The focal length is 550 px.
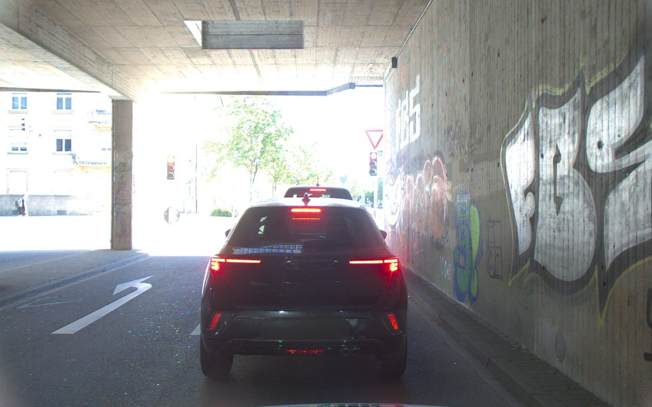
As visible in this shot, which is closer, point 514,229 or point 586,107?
point 586,107

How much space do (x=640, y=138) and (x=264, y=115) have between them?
5477 cm

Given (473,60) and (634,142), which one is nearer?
(634,142)

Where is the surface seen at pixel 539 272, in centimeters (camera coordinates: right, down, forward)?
(201, 66, 529)

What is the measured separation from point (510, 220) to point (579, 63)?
2.04m

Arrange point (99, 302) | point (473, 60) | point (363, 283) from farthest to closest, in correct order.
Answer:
1. point (99, 302)
2. point (473, 60)
3. point (363, 283)

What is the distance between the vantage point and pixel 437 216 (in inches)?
372

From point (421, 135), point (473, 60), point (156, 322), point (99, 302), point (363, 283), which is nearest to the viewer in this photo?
point (363, 283)

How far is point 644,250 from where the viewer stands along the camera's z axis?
11.9 feet

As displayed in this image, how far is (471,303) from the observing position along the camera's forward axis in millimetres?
7529

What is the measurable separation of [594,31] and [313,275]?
2858 millimetres

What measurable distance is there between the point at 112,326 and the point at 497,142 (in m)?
5.03

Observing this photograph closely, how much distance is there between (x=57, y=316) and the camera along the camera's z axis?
705 centimetres

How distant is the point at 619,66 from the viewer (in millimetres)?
3931

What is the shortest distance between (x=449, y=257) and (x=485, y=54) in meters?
3.12

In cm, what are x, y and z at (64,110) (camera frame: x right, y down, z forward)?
(-2290, -735, 4709)

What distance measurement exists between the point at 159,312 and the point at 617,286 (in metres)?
5.75

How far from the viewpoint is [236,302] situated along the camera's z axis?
14.2 feet

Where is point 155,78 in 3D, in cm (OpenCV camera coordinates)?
(-491, -323, 1529)

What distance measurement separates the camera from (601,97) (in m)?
4.21

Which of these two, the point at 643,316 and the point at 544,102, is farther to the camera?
the point at 544,102

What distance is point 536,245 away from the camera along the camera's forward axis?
5.40m

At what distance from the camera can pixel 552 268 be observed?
499 centimetres
